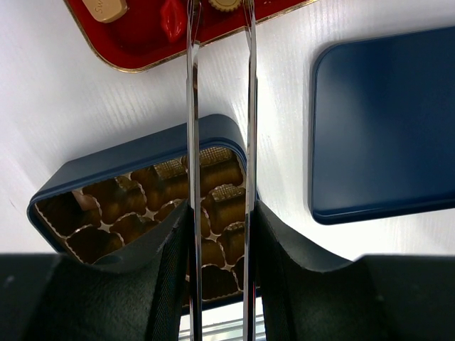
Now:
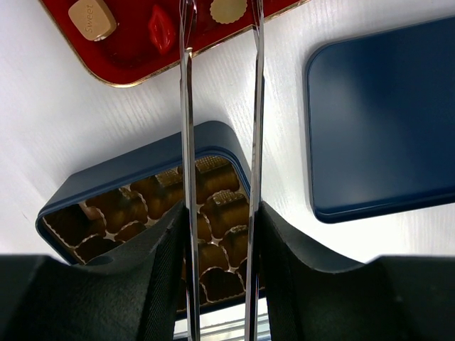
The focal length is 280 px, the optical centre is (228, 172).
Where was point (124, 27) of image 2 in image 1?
[135, 11]
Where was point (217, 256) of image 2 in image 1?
[213, 253]
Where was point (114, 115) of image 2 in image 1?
[117, 102]
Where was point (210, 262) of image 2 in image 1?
[205, 259]
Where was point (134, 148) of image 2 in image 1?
[134, 138]
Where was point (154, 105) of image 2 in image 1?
[159, 94]
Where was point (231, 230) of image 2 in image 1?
[228, 227]
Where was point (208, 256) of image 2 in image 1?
[204, 252]
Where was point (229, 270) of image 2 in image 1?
[224, 267]
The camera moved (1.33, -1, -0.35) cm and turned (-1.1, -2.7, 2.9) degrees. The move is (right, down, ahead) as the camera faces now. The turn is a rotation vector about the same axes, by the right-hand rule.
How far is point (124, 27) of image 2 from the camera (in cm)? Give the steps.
In image 1: (135, 11)
Lens distortion: small
Corrected for the turn = (135, 11) rotated by (1.1, 2.7, -2.9) degrees = (140, 11)
Shift in x = 140 - 124 = 16 px
Pixels from centre = 140 - 228 = -88 px
Depth = (focal length * move right - pixels from centre * move ahead) / shift = (280 * 1.33 - (-88) * (-0.35)) / 16 = (372.4 - 30.8) / 16 = 341.6 / 16 = 21.4 cm
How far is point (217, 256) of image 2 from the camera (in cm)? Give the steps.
In image 1: (213, 253)
Lens distortion: small
Corrected for the turn = (213, 253) rotated by (1.1, 2.7, -2.9) degrees = (230, 247)
Shift in x = 230 - 217 = 13 px
Pixels from centre = 230 - 228 = 2 px
Depth = (focal length * move right - pixels from centre * move ahead) / shift = (280 * 1.33 - 2 * (-0.35)) / 13 = (372.4 - (-0.7)) / 13 = 373.1 / 13 = 28.7 cm
